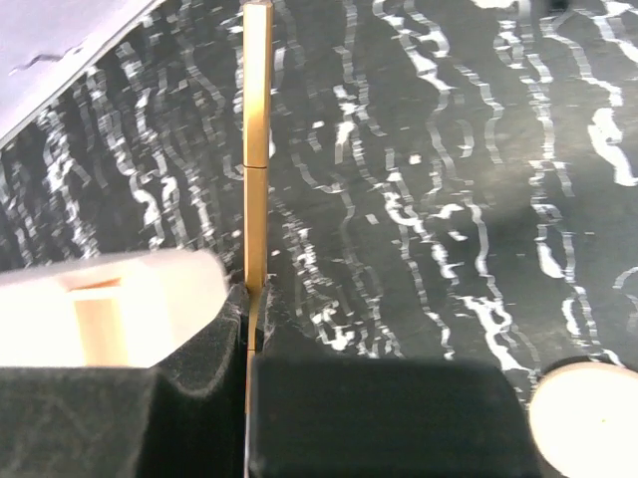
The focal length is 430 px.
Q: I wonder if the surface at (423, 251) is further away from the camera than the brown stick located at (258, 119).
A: Yes.
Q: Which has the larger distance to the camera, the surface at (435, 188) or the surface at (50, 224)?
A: surface at (50, 224)
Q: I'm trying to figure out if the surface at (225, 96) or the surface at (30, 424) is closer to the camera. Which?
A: surface at (30, 424)
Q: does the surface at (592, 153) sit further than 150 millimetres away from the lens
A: Yes.
